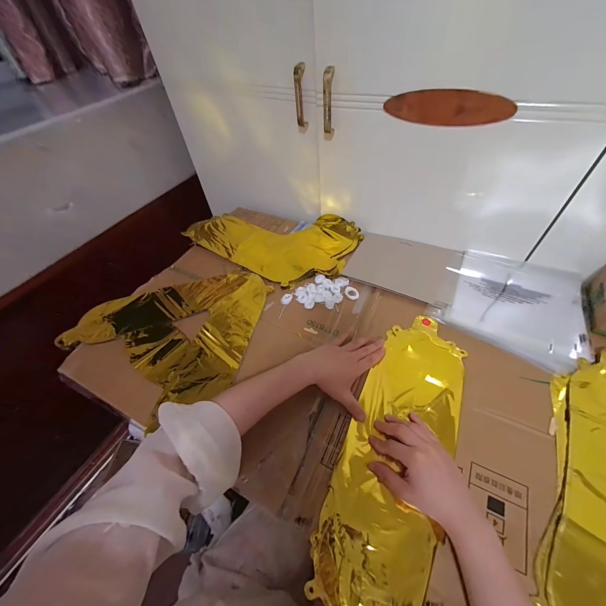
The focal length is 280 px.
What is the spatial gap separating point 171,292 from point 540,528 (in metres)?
0.70

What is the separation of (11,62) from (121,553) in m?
1.53

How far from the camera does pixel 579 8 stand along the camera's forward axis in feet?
1.44

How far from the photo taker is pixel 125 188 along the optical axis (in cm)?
93.6

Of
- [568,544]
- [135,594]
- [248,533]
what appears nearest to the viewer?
[135,594]

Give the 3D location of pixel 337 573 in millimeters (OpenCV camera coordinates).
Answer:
(39, 304, 312)

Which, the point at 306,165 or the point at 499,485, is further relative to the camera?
the point at 306,165

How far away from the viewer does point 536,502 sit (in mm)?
340

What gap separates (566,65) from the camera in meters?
0.48

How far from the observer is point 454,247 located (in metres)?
0.66

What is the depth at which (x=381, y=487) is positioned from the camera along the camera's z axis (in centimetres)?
36.2

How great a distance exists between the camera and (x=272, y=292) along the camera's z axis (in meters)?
0.58

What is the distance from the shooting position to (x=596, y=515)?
0.32 m

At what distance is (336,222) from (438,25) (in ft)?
1.33

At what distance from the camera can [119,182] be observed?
90.7 cm

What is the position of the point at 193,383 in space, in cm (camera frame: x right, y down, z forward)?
(-18.5, 13.5, 46.6)

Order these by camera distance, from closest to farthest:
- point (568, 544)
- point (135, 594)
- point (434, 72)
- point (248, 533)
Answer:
point (135, 594)
point (568, 544)
point (248, 533)
point (434, 72)

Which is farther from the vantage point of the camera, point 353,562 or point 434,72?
point 434,72

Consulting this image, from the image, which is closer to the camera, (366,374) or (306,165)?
(366,374)

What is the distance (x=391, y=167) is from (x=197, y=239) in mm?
504

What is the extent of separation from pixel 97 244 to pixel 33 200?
0.612 feet

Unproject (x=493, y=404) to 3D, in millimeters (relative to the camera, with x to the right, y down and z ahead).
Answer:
(369, 197, 537)

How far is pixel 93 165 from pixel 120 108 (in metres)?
0.17
